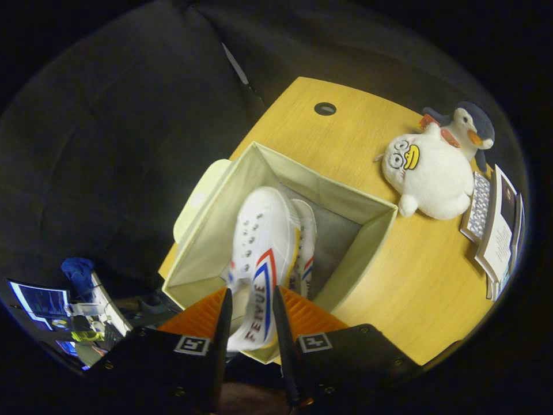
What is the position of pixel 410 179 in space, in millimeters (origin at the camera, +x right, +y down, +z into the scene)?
(233, -57, 263)

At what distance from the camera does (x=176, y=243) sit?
0.450 metres

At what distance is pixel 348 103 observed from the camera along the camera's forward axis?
1.406ft

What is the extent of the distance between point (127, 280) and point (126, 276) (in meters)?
0.044

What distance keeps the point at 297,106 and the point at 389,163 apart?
32.4 centimetres

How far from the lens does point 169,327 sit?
67 mm

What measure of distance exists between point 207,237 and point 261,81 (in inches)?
33.18

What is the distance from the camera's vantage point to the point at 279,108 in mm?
483

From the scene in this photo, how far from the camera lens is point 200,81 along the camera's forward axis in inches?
21.57

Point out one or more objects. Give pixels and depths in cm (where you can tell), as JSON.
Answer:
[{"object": "white plush duck", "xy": [427, 173]}, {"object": "dark penguin plush", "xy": [470, 127]}, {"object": "open storage box", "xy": [217, 230], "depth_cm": 26.8}, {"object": "white shoe", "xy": [262, 254]}]

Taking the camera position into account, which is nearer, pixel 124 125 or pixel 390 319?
pixel 390 319

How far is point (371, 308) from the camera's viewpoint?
0.288 metres

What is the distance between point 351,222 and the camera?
345 mm

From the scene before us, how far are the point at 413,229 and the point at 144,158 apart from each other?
877mm

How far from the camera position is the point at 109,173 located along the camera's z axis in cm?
47.6

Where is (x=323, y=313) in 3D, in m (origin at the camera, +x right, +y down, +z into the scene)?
(0.031, 0.072, 0.095)

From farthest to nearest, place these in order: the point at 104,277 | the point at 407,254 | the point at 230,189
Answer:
1. the point at 104,277
2. the point at 407,254
3. the point at 230,189

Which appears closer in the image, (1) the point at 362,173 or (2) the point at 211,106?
(1) the point at 362,173
